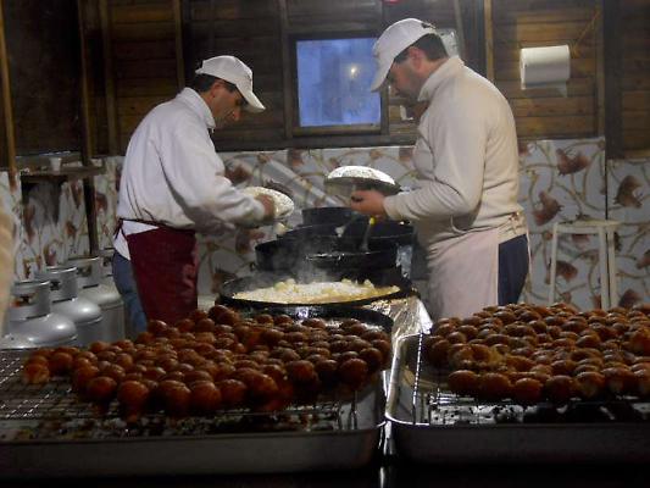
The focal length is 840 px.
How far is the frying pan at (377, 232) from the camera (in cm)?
444.5
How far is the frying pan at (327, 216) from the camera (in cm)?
516.0
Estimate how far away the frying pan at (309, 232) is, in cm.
459.8
